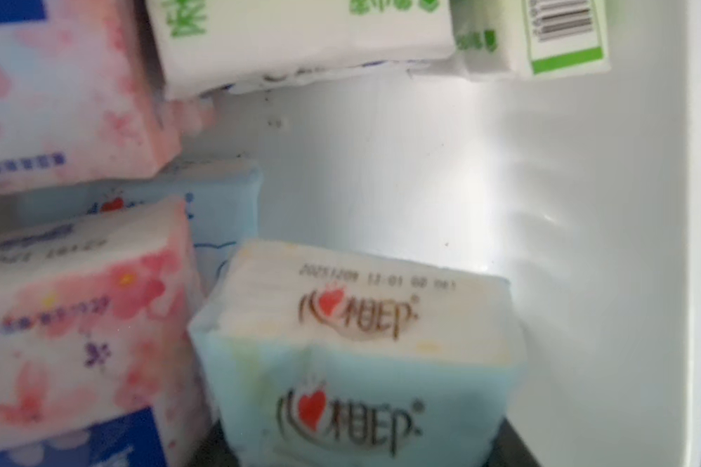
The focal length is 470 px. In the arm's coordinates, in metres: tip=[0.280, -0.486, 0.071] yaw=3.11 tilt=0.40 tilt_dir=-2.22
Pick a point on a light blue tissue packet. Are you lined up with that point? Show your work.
Light blue tissue packet: at (352, 397)
Where the gripper would land: (366, 432)
Offset right in the picture ≈ -0.008 m
Offset up in the picture ≈ 0.024 m
Picture right, in the arm's axes = (cos(yaw), sin(yaw)) = (cos(3.11), sin(3.11)) = (-1.000, 0.032)
Picture up, in the arm's axes = (-sin(yaw), cos(yaw)) = (-0.032, -1.000)
Move = offset right × picture right + offset up × picture up = -0.008 × (-1.000, 0.032) + 0.024 × (-0.032, -1.000) = (0.007, -0.024) m
New position = tip + move = (0.280, -0.486) + (0.007, -0.024) = (0.287, -0.510) m
Length of the move = √(0.007² + (-0.024)²) = 0.025 m
Lined up (within 0.02 m)? 0.025 ≥ 0.02, so no
